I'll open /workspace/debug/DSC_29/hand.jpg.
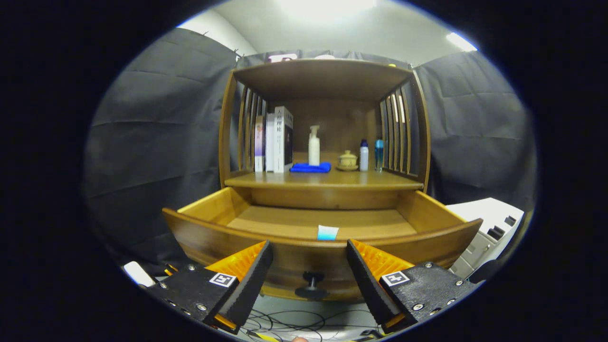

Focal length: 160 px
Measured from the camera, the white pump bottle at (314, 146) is 582 mm away.
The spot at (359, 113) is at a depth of 644 mm.
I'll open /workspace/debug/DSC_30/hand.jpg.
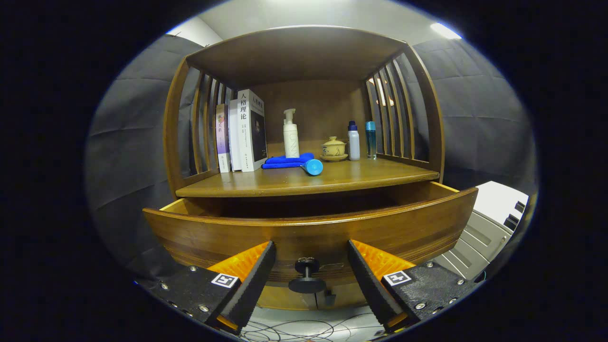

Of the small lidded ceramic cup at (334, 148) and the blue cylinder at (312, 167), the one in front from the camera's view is the blue cylinder.
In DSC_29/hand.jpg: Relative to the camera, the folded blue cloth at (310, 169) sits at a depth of 551 mm.
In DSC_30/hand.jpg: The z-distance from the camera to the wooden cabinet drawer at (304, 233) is 137 mm.
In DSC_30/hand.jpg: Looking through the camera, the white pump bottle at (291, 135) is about 450 mm away.
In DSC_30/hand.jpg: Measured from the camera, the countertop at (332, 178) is 279 mm away.
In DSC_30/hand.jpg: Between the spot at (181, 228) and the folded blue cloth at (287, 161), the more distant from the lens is the folded blue cloth at (287, 161).
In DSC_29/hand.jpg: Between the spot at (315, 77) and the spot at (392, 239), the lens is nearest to the spot at (392, 239).
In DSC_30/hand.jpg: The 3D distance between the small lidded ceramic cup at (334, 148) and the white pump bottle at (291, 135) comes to 135 mm.
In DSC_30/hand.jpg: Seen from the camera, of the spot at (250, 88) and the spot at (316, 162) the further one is the spot at (250, 88).
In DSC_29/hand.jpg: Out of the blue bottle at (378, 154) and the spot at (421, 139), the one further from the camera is the blue bottle at (378, 154).
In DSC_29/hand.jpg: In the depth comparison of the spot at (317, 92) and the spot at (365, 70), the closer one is the spot at (365, 70).
